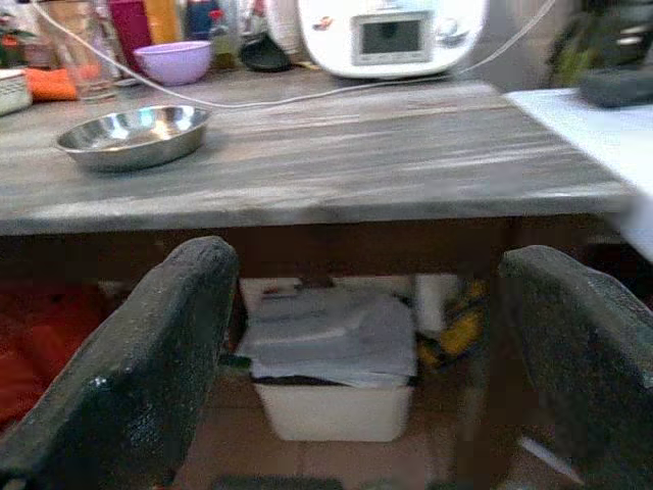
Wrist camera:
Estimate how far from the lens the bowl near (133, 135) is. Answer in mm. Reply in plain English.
The depth of the bowl near (133, 135) is 475 millimetres.
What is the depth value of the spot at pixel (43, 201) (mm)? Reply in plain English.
In this image, the depth of the spot at pixel (43, 201) is roughly 360 millimetres.
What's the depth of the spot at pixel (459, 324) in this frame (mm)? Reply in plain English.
From the look of it, the spot at pixel (459, 324) is 930 millimetres from the camera.
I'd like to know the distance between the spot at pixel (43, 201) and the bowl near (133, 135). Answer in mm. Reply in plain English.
Going straight from the spot at pixel (43, 201) to the bowl near (133, 135) covers 146 millimetres.
